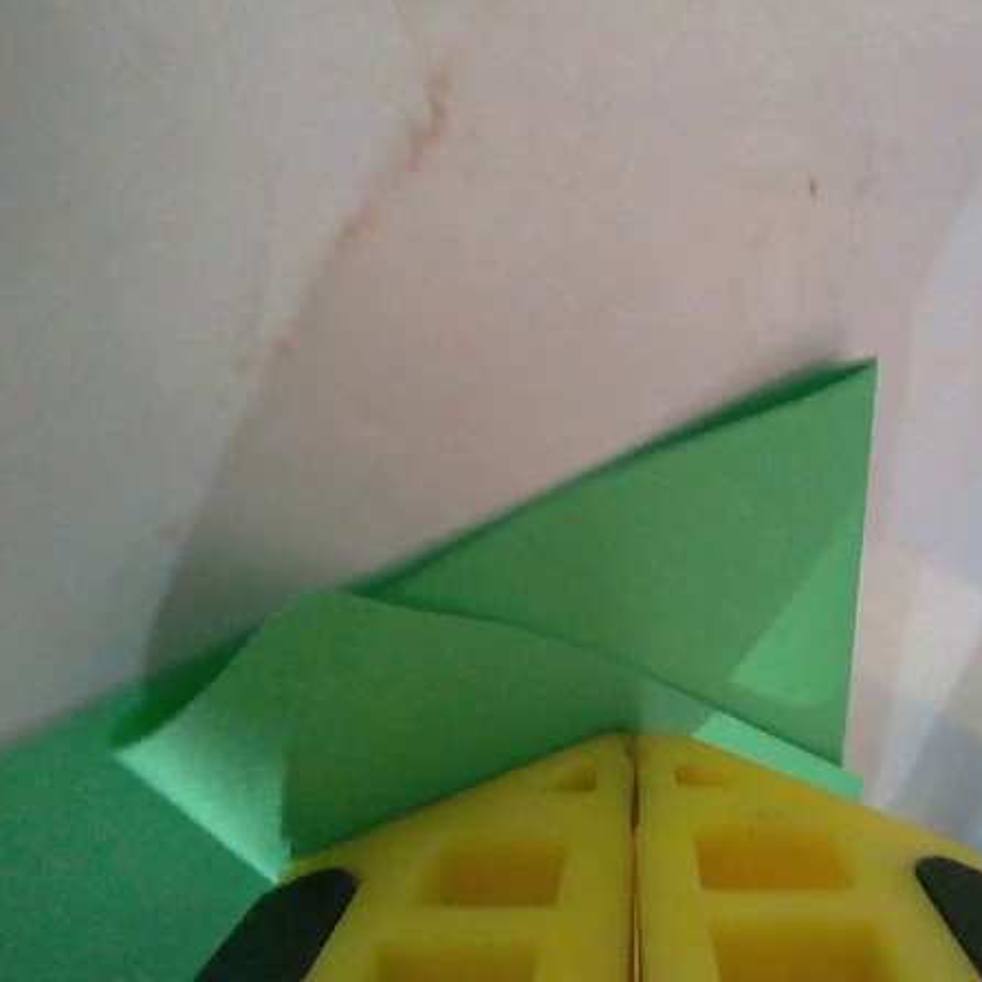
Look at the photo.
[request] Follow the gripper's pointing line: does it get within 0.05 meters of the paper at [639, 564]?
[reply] yes
